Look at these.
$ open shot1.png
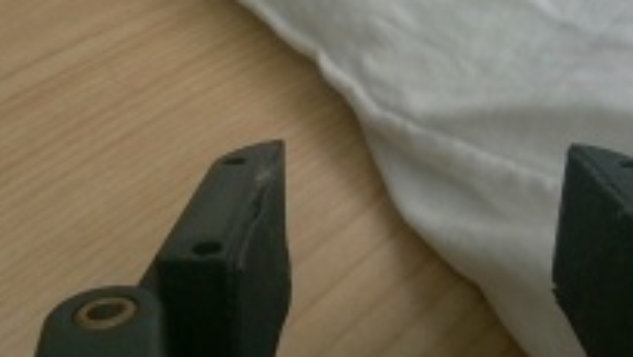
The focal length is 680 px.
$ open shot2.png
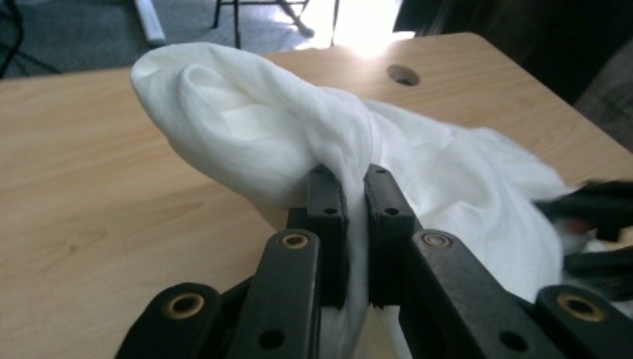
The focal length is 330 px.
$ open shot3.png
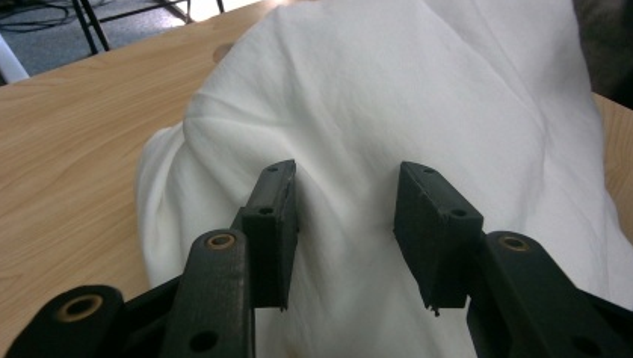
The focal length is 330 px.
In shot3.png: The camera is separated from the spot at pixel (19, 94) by 281 mm.
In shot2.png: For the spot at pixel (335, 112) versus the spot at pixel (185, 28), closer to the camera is the spot at pixel (335, 112).
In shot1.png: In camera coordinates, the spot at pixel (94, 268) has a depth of 146 mm.
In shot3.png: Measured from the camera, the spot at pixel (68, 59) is 1299 mm away.
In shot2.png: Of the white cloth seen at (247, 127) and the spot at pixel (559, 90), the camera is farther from the spot at pixel (559, 90).
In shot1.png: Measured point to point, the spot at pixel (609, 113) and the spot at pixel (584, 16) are 32 mm apart.
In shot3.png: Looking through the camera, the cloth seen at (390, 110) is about 121 mm away.
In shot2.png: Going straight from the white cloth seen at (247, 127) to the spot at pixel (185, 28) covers 1627 mm.
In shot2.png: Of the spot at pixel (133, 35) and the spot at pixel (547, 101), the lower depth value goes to the spot at pixel (547, 101).
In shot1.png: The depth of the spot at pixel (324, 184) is 159 mm.
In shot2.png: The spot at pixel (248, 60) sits 96 mm from the camera.
